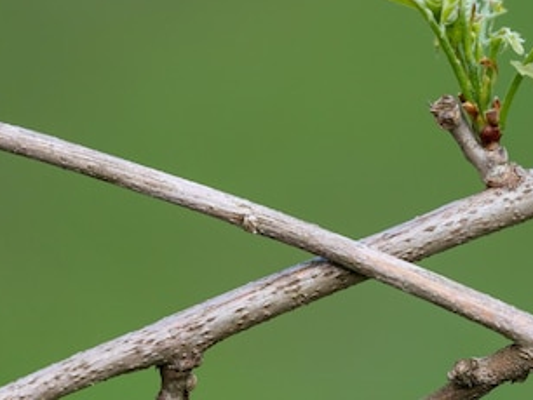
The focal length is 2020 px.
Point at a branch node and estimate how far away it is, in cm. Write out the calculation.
Location: (474, 148)
Edges: (434, 101), (514, 186)
Apparent size = sqrt((514 - 434)^2 + (186 - 101)^2) = 117 px
Physical size ≈ 1.9 cm
Depth = focal length * physical size / apparent size = 2020 * 1.9 / 117 = 32.8 cm
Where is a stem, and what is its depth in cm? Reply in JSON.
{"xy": [528, 61], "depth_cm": 33.0}
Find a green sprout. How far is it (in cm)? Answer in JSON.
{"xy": [486, 40], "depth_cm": 33.0}
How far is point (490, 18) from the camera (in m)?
0.33
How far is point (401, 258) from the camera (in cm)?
32.2
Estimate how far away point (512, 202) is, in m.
0.33
